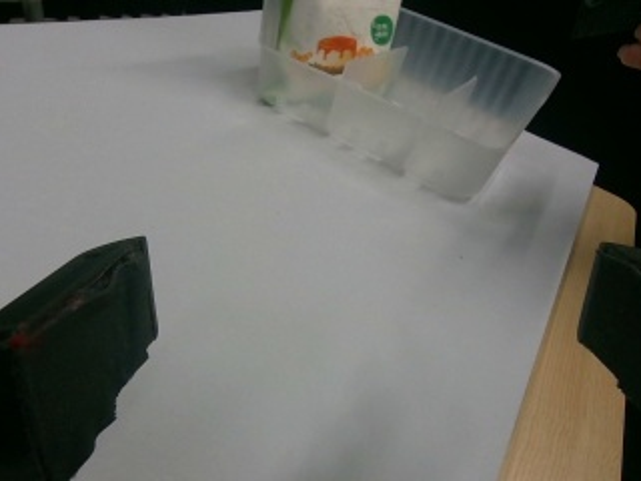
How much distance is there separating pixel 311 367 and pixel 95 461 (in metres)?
0.088

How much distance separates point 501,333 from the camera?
239 mm

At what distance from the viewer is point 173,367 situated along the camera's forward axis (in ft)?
0.584

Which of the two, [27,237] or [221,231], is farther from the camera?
[221,231]

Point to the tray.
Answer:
(421, 115)

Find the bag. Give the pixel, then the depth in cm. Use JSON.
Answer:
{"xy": [333, 31], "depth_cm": 36.8}

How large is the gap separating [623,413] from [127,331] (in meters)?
0.260

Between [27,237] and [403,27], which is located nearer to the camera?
[27,237]

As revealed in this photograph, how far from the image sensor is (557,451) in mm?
202

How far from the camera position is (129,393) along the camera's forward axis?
0.166m

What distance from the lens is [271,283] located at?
0.746 feet

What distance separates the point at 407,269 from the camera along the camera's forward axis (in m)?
0.262

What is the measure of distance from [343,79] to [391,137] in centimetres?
6.4

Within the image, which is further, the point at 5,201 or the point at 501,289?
the point at 501,289

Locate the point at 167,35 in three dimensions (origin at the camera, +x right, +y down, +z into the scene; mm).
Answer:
(-165, -222, 470)

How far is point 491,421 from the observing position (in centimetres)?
19.2

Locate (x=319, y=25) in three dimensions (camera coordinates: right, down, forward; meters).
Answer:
(-0.001, -0.178, 0.359)

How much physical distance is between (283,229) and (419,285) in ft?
0.286

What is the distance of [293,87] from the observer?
14.25 inches
